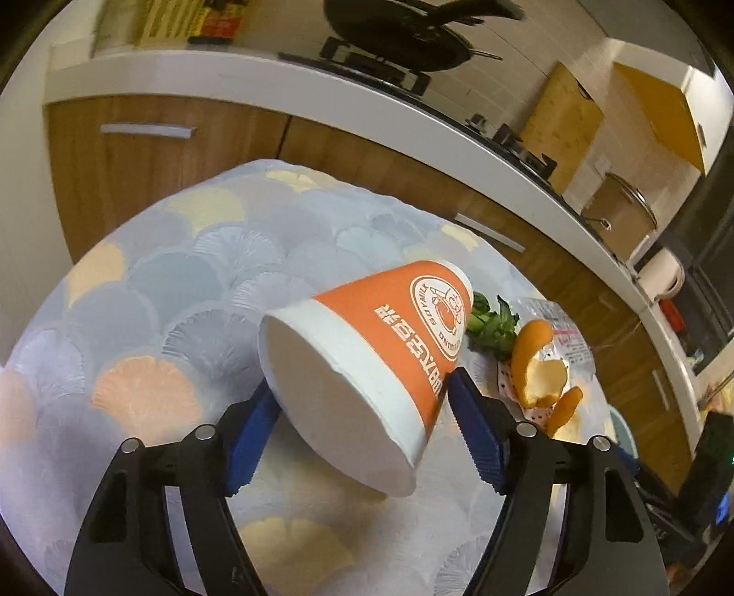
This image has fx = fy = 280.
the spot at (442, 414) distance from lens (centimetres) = 16
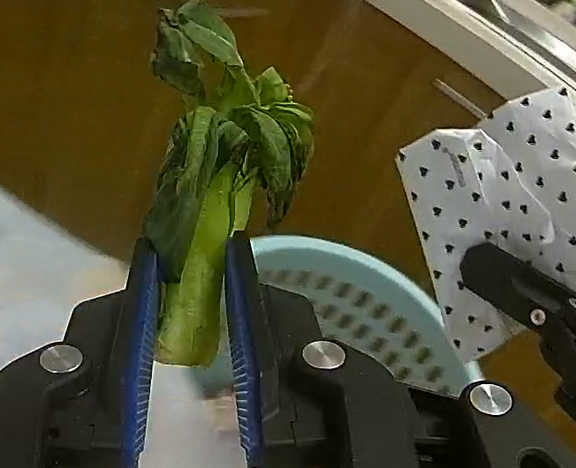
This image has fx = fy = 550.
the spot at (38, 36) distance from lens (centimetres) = 43
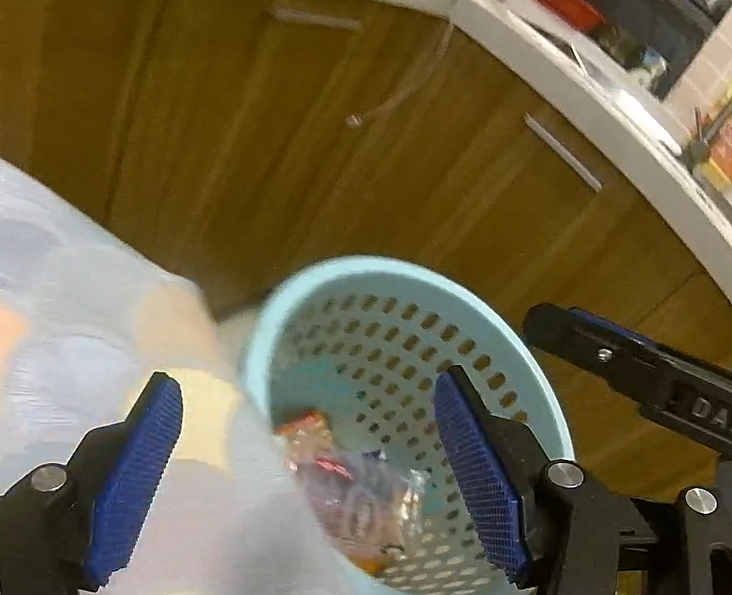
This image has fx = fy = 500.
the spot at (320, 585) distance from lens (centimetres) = 17
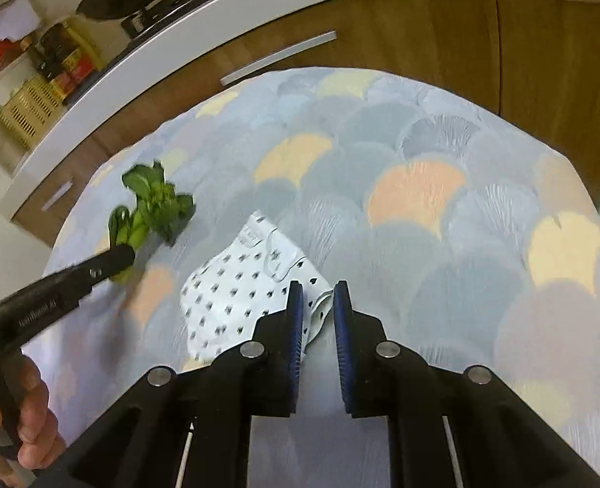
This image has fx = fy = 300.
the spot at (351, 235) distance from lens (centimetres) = 16
